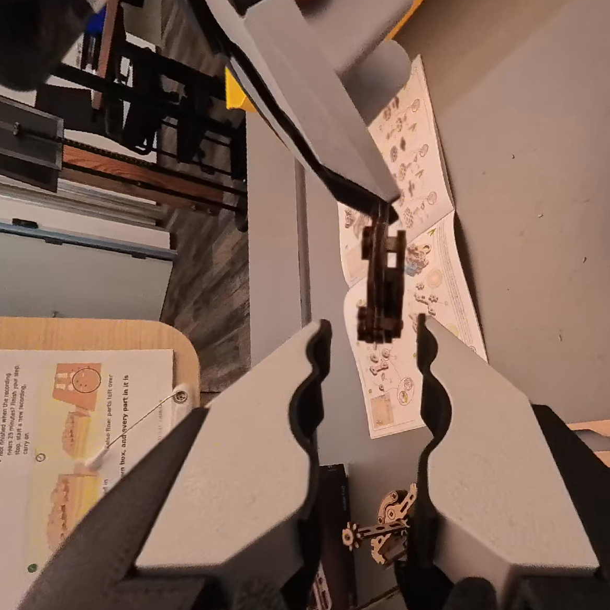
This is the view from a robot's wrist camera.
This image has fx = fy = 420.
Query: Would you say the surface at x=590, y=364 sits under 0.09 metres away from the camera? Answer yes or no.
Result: No
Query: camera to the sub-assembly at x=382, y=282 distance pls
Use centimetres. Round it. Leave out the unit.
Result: 14
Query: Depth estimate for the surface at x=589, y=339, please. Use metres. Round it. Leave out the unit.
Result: 0.21
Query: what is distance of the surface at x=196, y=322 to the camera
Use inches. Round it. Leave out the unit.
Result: 142
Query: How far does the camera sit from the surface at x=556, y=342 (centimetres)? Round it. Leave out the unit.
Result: 22
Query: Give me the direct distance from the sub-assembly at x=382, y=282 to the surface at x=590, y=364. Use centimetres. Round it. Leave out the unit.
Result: 15
